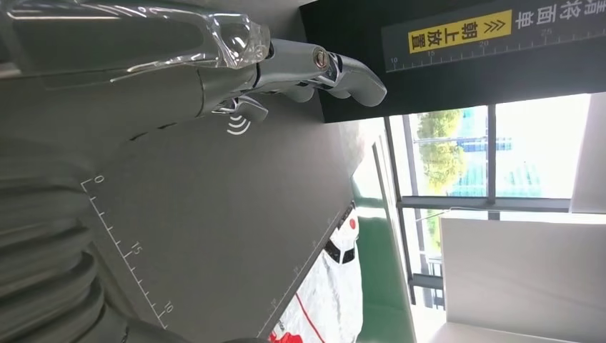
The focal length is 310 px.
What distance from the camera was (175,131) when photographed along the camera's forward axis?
200 mm

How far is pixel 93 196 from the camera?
0.498 ft

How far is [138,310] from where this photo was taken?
17.1 cm
